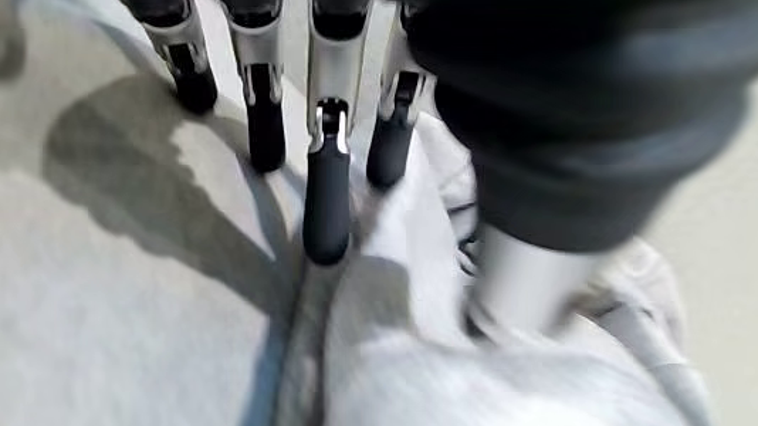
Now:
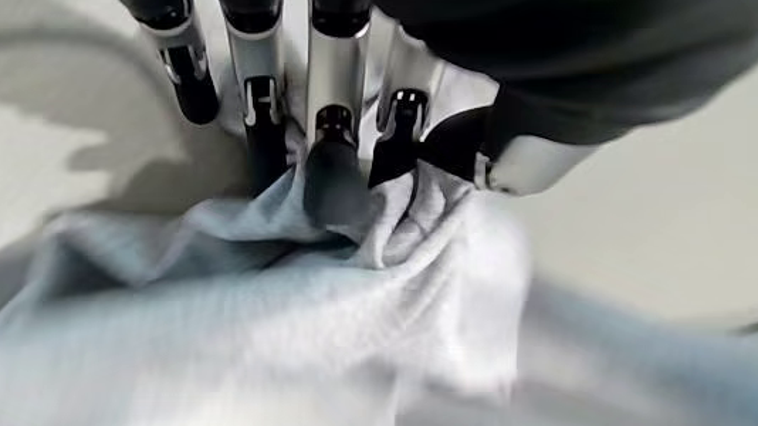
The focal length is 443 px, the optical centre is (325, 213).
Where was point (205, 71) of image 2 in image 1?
on the gripper
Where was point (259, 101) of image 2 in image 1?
moved
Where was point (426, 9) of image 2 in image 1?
on the gripper
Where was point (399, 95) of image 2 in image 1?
moved
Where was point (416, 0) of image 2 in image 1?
on the gripper
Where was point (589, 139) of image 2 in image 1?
on the gripper
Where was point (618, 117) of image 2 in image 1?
on the gripper
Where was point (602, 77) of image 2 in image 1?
on the gripper
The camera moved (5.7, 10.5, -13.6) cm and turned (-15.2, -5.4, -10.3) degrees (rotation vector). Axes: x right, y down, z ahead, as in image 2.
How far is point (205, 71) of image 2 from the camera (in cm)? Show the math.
Match in image 1: it moves with the camera, so can't triangulate
Depth by eye ≈ 12.8 cm
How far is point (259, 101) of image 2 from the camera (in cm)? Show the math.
Match in image 1: it moved, so can't triangulate
Depth by eye ≈ 13.6 cm
